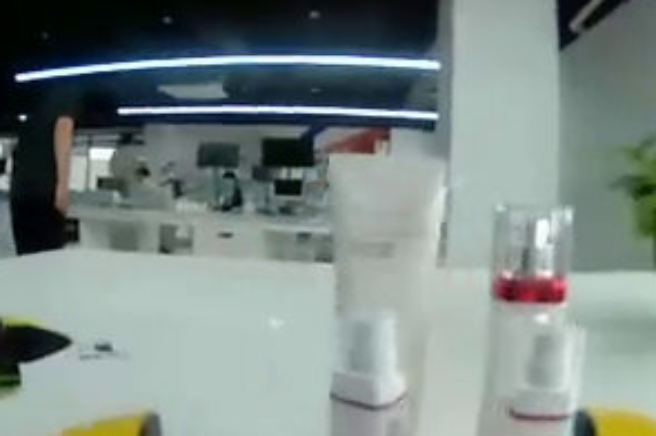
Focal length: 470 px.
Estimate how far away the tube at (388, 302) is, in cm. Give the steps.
Real span ≈ 4.6 cm
Endpoints: (336, 302), (425, 302)
Span in pixels = 425 - 336 = 89 px
Depth = focal length · real span / span in pixels = 470 · 4.6 / 89 = 24.3 cm
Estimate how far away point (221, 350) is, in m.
0.490
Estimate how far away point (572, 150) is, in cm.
344.2
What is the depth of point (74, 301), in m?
0.623
